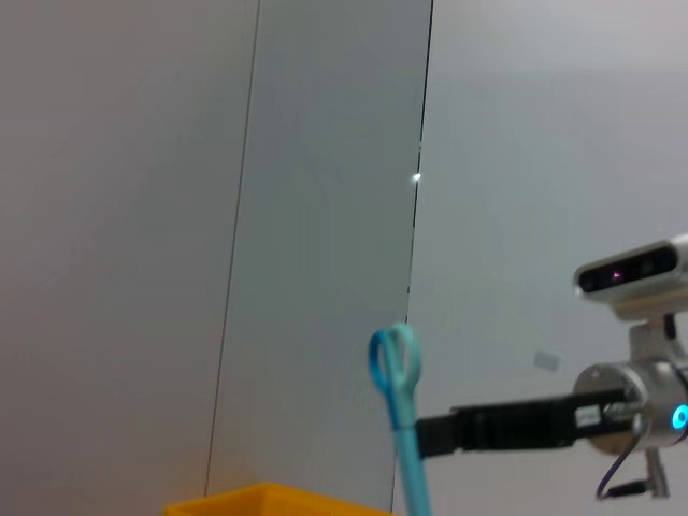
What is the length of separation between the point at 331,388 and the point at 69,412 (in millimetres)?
366

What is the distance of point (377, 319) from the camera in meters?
0.87

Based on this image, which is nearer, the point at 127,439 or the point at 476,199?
the point at 127,439

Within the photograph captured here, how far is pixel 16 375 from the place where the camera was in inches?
16.74

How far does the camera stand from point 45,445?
17.50 inches

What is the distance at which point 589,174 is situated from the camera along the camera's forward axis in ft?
2.82

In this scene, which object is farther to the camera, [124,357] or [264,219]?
[264,219]

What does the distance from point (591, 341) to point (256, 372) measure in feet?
1.46

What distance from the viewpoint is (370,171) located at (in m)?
0.84

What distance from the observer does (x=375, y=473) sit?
2.892 feet

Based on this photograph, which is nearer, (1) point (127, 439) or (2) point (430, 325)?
(1) point (127, 439)

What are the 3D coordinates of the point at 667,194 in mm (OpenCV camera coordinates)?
(406, -83, 815)

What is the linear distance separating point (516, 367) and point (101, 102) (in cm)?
62.3

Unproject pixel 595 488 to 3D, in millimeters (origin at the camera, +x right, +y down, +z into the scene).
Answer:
(315, 279, 809)

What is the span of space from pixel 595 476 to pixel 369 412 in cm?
28.6

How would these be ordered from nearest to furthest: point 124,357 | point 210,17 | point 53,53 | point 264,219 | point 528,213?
point 53,53, point 124,357, point 210,17, point 264,219, point 528,213

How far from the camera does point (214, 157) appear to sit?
0.58 m

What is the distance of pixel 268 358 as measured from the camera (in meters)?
0.66

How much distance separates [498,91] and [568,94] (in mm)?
95

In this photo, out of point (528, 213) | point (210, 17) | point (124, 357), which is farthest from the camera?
point (528, 213)

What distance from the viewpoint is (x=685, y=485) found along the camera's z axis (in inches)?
29.95

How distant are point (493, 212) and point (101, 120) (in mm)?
583

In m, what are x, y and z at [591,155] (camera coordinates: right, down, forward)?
(0.332, -0.138, 0.860)
